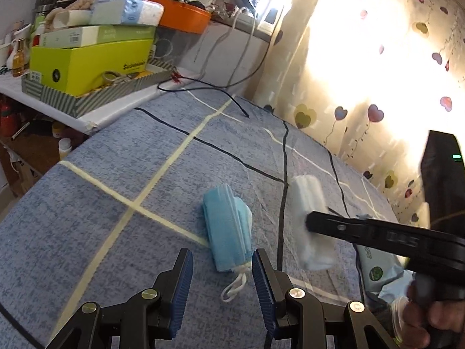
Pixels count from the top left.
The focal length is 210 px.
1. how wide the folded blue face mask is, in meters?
Roughly 0.039 m
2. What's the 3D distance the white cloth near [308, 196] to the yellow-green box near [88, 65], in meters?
Roughly 0.391 m
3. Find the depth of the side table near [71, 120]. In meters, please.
Roughly 0.237 m
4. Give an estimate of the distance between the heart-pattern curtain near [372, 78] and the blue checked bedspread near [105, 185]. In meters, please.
Roughly 0.757 m
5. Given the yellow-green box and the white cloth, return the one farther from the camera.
The yellow-green box
